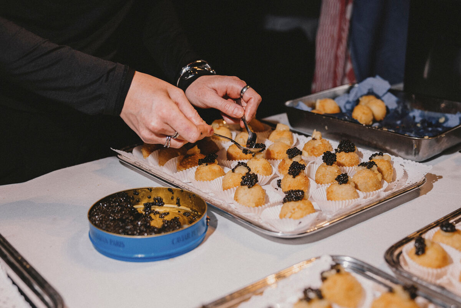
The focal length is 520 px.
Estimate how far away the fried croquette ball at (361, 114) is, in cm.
90.5
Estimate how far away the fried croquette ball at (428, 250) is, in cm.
49.8
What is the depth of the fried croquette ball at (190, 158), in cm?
74.1
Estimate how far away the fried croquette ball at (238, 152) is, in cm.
77.7
